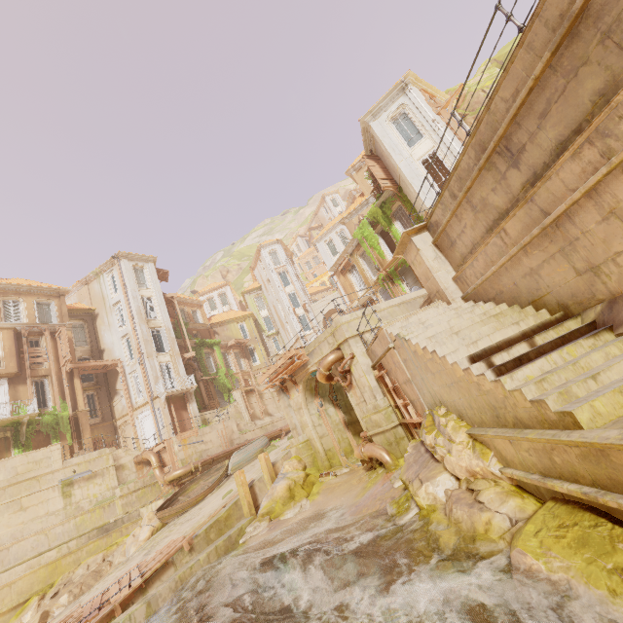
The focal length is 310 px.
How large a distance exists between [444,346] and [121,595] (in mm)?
12490

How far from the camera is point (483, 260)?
841 cm

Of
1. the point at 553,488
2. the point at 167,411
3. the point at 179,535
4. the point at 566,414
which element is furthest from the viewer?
the point at 167,411

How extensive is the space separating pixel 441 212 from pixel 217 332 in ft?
129

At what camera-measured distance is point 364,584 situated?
6.39 metres

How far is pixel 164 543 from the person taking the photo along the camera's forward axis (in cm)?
1390

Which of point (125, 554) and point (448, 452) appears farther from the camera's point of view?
point (125, 554)

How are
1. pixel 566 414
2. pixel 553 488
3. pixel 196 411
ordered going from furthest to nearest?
pixel 196 411, pixel 553 488, pixel 566 414

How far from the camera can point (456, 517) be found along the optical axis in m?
6.06

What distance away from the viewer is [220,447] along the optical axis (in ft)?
77.7

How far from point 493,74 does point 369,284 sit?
1841 cm

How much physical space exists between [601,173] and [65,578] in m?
25.0

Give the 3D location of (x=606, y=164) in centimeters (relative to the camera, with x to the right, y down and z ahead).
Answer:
(454, -225, 479)

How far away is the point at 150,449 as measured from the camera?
2197cm

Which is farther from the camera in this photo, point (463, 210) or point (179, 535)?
point (179, 535)

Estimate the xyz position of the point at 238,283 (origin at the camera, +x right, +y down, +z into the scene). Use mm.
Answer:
(-17209, -6496, 72938)

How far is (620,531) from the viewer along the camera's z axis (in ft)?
12.1

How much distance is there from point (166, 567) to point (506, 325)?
1359cm

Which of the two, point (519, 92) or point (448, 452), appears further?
point (448, 452)

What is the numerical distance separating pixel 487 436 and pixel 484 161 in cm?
604

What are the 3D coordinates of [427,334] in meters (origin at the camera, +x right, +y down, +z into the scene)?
(3.14, 0.62, 8.41)

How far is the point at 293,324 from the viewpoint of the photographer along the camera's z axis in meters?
44.5

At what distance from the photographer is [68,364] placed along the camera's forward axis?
27.0 meters
